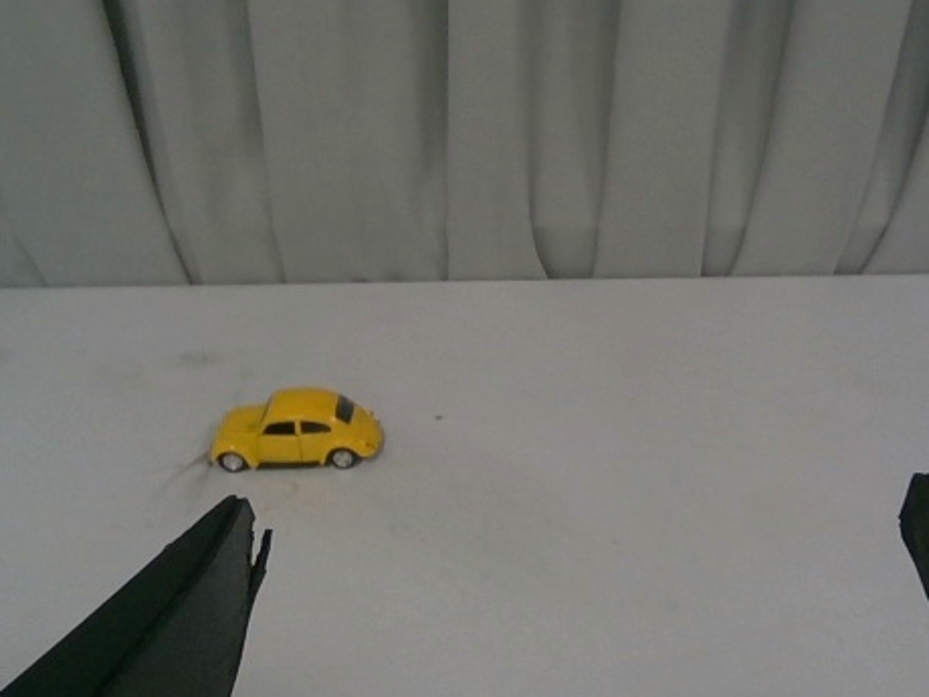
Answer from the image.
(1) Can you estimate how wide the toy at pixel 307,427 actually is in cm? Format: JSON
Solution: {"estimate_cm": 4.6}
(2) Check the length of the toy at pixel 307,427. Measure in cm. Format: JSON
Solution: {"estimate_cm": 9.6}
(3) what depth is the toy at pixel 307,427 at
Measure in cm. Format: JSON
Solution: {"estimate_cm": 46.6}
